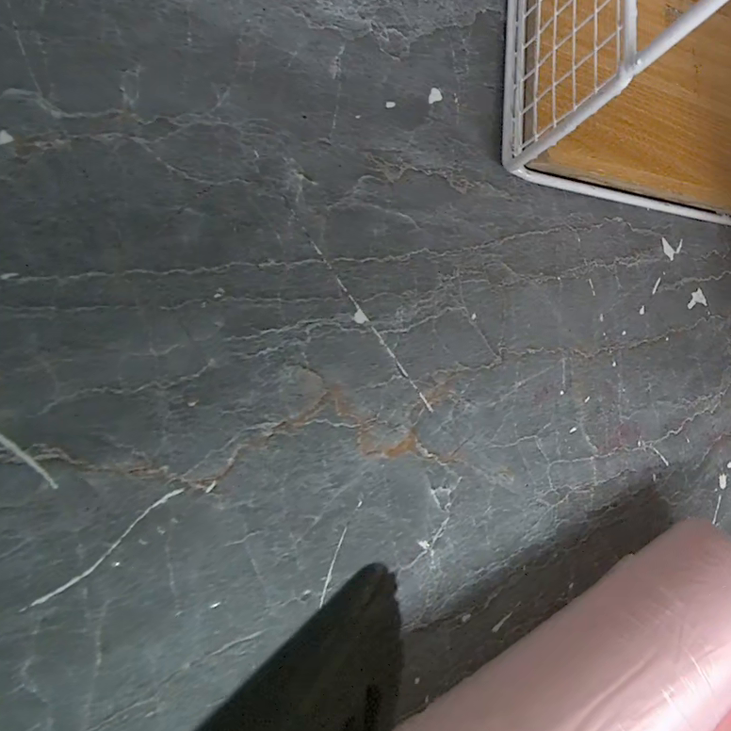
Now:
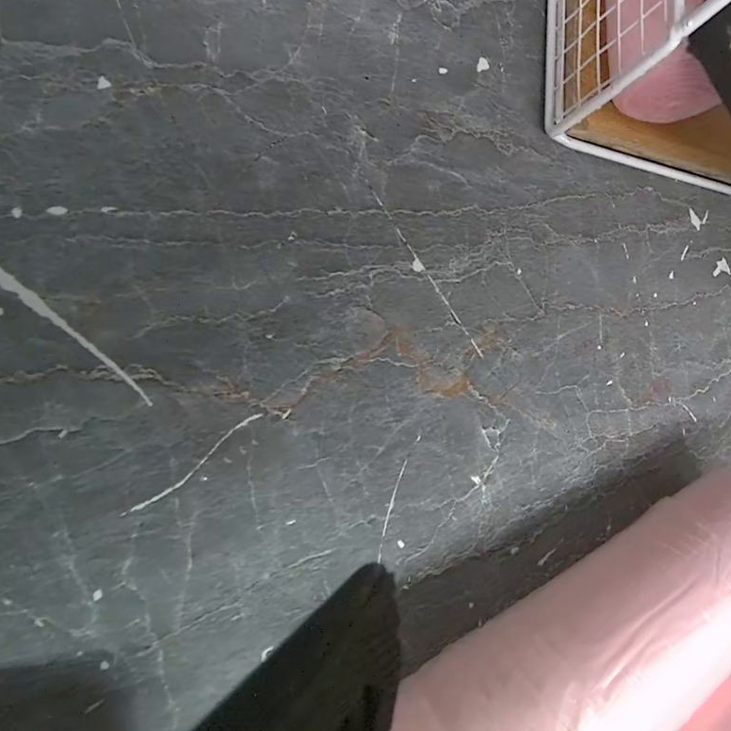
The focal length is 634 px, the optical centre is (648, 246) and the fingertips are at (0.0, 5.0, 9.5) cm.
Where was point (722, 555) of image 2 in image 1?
[686, 624]
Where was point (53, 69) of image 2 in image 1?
out of view
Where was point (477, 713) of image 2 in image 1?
out of view
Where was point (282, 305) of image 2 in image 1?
[206, 369]
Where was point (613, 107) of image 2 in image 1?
[575, 138]
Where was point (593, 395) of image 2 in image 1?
[554, 444]
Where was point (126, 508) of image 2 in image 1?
[26, 602]
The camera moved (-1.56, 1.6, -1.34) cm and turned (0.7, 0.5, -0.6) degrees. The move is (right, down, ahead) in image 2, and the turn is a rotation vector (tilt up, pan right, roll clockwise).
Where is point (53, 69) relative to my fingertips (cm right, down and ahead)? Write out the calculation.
Same point in image 1: out of view, so can't triangulate
Depth by eye ≈ 16.5 cm
Right of the camera ≈ -15.6 cm
Down from the camera ≈ -4.3 cm
Offset = (right, down, depth) − fingertips = (-15.6, -4.3, 16.5) − (0.0, 5.0, 9.5) = (-15.6, -9.3, 7.0) cm
Between the fingers? no
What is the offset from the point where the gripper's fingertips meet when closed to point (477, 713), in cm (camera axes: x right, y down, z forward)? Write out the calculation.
Same point in image 1: out of view, so can't triangulate
Depth by eye ≈ 15.3 cm
Right of the camera ≈ -4.2 cm
Down from the camera ≈ 10.6 cm
Offset = (right, down, depth) − fingertips = (-4.2, 10.6, 15.3) − (0.0, 5.0, 9.5) = (-4.2, 5.6, 5.8) cm
Between the fingers? no
